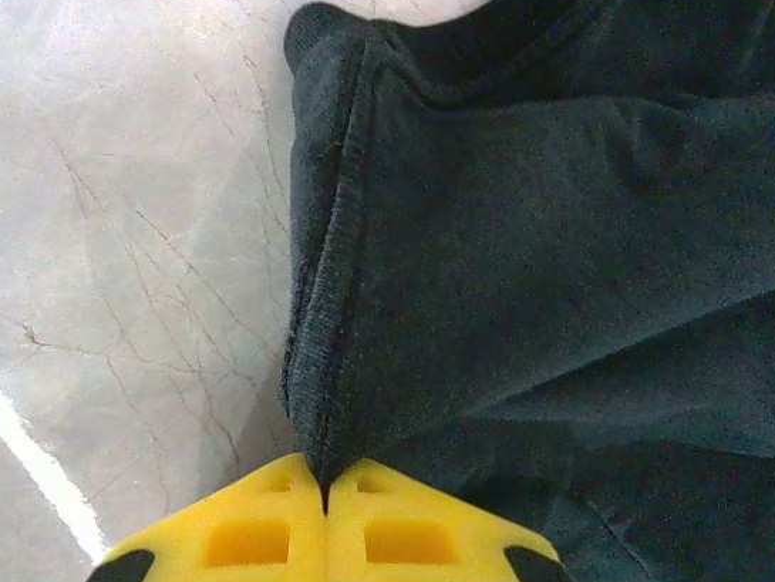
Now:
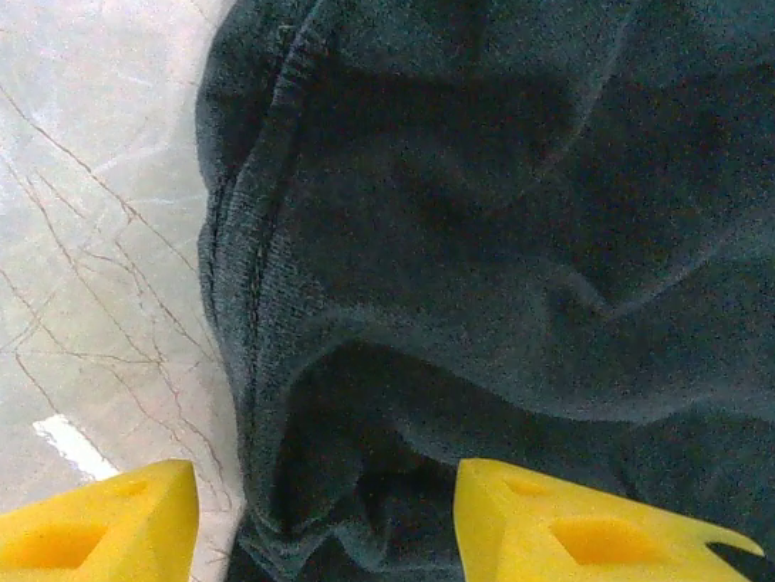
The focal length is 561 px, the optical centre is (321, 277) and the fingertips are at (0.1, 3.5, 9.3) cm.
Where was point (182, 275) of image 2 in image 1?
[220, 312]
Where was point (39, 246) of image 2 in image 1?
[130, 286]
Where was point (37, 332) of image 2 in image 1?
[122, 343]
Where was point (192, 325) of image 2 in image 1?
[224, 347]
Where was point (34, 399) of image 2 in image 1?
[116, 389]
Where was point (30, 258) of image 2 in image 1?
[124, 293]
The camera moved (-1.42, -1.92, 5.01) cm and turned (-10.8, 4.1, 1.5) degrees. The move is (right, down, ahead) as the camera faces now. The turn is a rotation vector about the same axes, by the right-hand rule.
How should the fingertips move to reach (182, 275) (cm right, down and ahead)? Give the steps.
In image 1: (220, 312)
Lens distortion: small
Corrected for the turn = (220, 312) rotated by (10.8, -4.1, -1.5) degrees = (177, 209)
Disparity in y = 209 - 275 = -66 px
Pixels from centre = 209 - 277 = -68 px
Depth = (focal length × move down - pixels from centre × move ahead) / disparity = (561 × (-1.92) - (-68) × 5.01) / (-66) = (-1077.12 - (-340.68)) / (-66) = -736.44 / (-66) = 11.2 cm
Right of the camera = (x - centre x) × depth / focal length = (182 - 321) × 11.2 / 561 = -2.8 cm
Down from the camera = (y - centre y) × depth / focal length = (275 - 277) × 11.2 / 561 = 0.0 cm
From the fingertips = (right, down, depth) - fingertips = (-2.8, 0.0, 11.2) - (0.1, 3.5, 9.3) = (-2.9, -3.5, 1.9) cm
Would closing now pinch that exact spot? no
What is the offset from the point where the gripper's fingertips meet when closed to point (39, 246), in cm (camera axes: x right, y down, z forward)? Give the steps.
In image 1: (130, 286)
Lens distortion: small
Corrected for the turn = (130, 286) rotated by (10.8, -4.1, -1.5) degrees = (80, 184)
Disparity in y = 184 - 246 = -62 px
Pixels from centre = 184 - 277 = -93 px
Depth = (focal length × move down - pixels from centre × move ahead) / disparity = (561 × (-1.92) - (-93) × 5.01) / (-62) = (-1077.12 - (-465.93)) / (-62) = -611.19 / (-62) = 9.9 cm
Right of the camera = (x - centre x) × depth / focal length = (39 - 321) × 9.9 / 561 = -5.0 cm
Down from the camera = (y - centre y) × depth / focal length = (246 - 277) × 9.9 / 561 = -0.5 cm
From the fingertips = (right, down, depth) - fingertips = (-5.0, -0.5, 9.9) - (0.1, 3.5, 9.3) = (-5.1, -4.0, 0.6) cm
Would closing now pinch that exact spot? no
